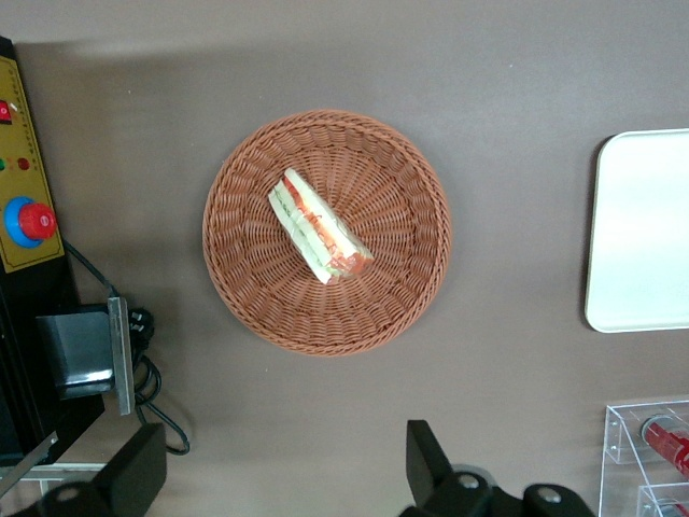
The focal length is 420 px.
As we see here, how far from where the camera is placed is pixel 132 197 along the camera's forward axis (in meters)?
0.53

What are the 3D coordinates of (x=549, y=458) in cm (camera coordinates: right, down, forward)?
(30.5, 29.4, 62.7)

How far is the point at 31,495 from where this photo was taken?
643 millimetres

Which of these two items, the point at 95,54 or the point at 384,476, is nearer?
the point at 95,54

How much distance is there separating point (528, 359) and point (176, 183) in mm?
534

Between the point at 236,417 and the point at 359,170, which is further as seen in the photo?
the point at 236,417

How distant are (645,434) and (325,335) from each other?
0.50 metres

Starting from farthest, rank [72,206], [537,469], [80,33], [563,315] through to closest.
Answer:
[537,469] > [563,315] > [72,206] > [80,33]

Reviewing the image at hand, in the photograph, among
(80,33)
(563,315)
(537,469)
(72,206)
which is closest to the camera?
(80,33)

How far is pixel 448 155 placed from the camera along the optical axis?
0.53 meters

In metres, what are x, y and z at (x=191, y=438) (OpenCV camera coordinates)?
(-0.232, 0.259, 0.616)

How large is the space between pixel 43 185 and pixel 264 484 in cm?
51.1

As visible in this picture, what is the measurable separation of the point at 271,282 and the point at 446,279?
0.23 meters

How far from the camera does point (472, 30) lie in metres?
0.49

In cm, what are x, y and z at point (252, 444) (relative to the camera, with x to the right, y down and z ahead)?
(-14.1, 26.8, 61.8)

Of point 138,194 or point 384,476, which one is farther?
point 384,476

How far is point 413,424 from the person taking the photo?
15.0cm

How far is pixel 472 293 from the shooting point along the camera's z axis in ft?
1.86

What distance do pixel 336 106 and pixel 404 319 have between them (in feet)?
0.90

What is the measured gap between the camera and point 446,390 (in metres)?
0.60

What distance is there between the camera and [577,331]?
580mm

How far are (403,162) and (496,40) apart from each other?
187mm

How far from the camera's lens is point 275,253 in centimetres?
54.0
